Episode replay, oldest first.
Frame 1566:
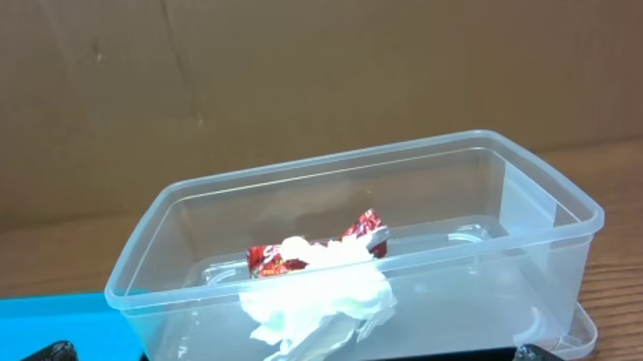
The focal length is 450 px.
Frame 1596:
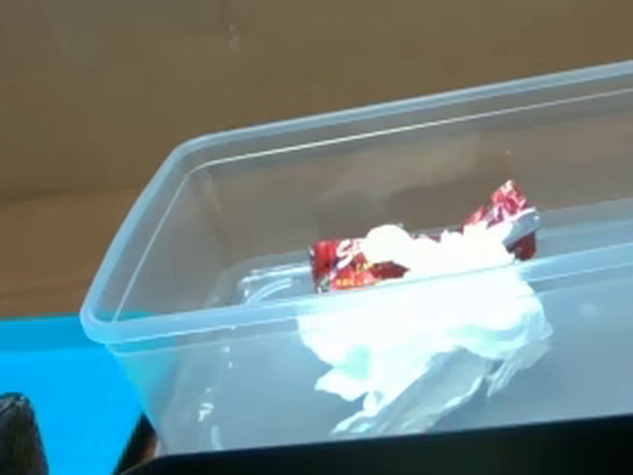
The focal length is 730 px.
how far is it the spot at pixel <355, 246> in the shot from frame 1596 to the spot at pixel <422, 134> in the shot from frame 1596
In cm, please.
7.7
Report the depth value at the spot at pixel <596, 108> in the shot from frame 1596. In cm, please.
40.9
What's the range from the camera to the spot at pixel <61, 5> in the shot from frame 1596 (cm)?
60.4
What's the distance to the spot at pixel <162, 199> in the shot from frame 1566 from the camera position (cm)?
39.9
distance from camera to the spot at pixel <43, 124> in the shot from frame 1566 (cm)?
59.6
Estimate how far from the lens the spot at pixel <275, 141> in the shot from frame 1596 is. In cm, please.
43.5
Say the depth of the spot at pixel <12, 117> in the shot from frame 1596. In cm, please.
66.8
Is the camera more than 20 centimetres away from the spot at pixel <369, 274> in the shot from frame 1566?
yep
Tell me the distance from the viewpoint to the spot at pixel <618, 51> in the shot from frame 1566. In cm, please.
58.0
